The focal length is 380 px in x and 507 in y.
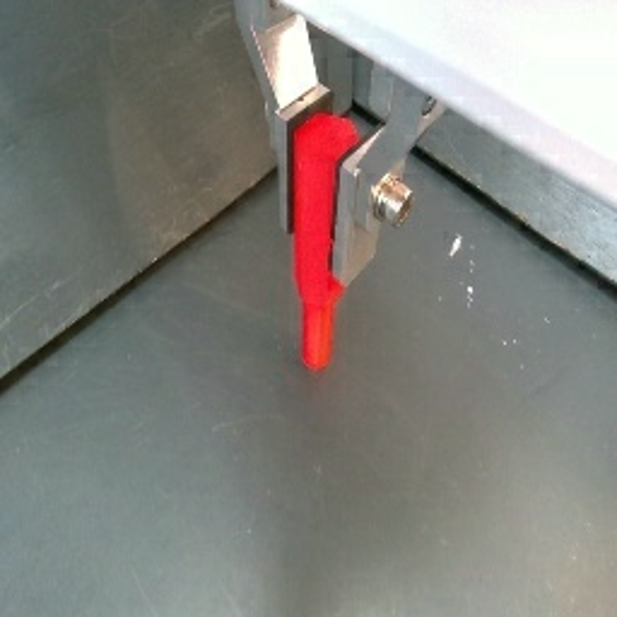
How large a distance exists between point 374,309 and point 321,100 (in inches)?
4.04

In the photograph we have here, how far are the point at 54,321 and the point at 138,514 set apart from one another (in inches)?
3.50

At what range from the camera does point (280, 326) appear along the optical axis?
0.21 m

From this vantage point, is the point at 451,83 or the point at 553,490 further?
the point at 553,490

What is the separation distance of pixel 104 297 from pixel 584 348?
0.27 m

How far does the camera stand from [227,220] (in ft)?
0.81

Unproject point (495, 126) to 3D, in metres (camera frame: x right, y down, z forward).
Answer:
(0.033, -0.024, 0.065)

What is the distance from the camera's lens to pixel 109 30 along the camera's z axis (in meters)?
0.20

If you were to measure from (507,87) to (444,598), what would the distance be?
0.15m

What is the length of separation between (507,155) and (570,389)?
120 mm

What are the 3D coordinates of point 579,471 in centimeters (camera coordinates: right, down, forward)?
(13.1, 5.7, 17.6)

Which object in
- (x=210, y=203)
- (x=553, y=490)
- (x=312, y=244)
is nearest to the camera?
(x=312, y=244)

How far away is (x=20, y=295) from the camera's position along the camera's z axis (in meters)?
0.18

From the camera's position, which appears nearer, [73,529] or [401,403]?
[73,529]

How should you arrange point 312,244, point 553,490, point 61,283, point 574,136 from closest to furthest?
point 574,136 < point 312,244 < point 553,490 < point 61,283

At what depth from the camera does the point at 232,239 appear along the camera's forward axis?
239 mm

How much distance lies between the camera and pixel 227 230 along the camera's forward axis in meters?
0.24

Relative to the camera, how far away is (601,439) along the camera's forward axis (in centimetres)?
18.4

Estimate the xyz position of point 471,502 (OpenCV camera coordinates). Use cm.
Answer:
(7.6, 6.4, 16.8)

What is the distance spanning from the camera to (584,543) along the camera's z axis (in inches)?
6.35

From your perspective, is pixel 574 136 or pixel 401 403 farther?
pixel 401 403

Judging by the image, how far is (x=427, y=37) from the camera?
0.07m
